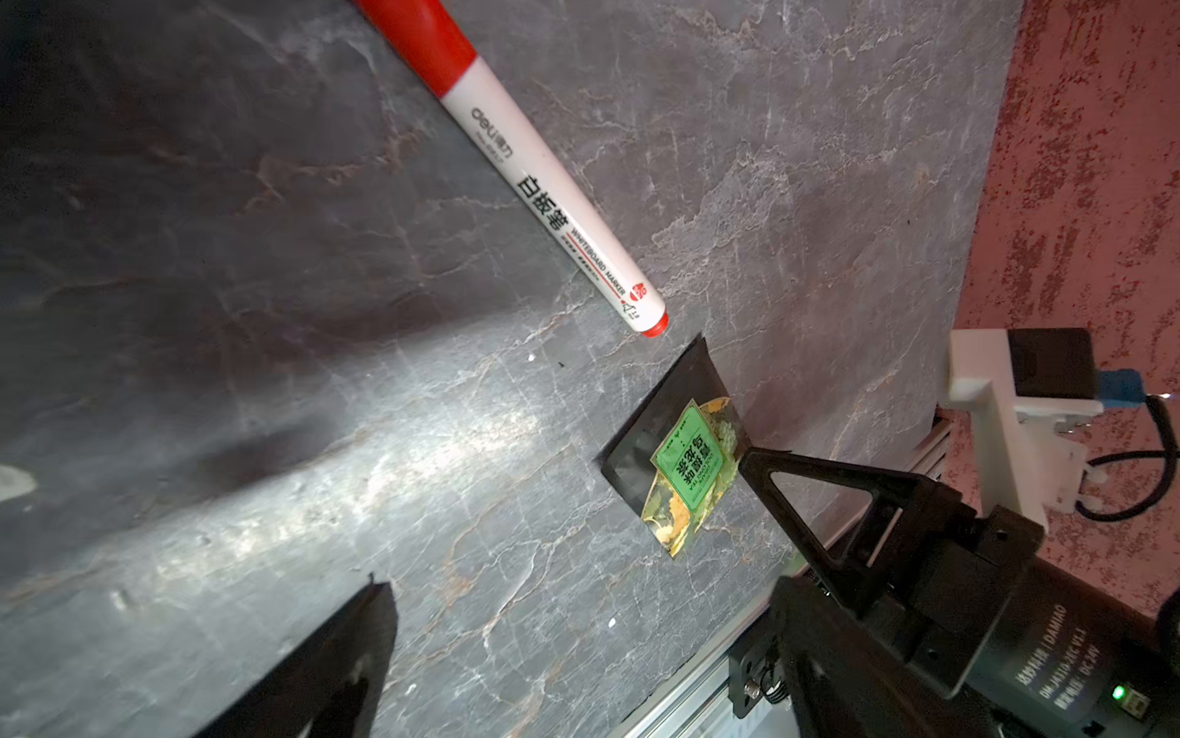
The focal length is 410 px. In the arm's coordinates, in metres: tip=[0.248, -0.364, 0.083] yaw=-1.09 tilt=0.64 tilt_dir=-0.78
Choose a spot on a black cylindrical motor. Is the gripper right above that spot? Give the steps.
Black cylindrical motor: at (1046, 652)
Where the gripper would land: (474, 467)
Offset right in the image ≈ 0.148 m
Offset up in the image ≈ -0.054 m
Image right, in the arm's axes = (cos(yaw), sin(yaw)) = (cos(-1.09), sin(-1.09)) = (0.462, -0.887)
Image up, in the arm's axes = (-sin(yaw), cos(yaw)) = (0.887, 0.462)
Move = offset right × image right + offset up × image up = 0.148 × (0.462, -0.887) + (-0.054) × (0.887, 0.462) = (0.020, -0.156) m
New position = tip + move = (0.248, -0.364) + (0.020, -0.156) = (0.268, -0.520) m
Length of the move = √(0.020² + (-0.156)²) = 0.157 m
Lined up (within 0.02 m)? 0.157 ≥ 0.02, so no
